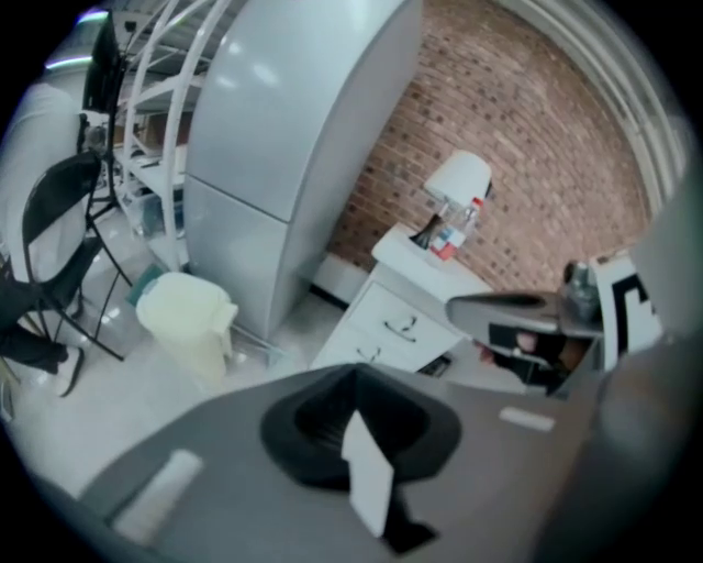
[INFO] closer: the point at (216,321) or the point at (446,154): point at (216,321)
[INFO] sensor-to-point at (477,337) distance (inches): 4.6
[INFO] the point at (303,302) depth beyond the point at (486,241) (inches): 12.4
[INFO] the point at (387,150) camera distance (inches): 27.2
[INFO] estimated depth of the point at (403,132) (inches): 24.7
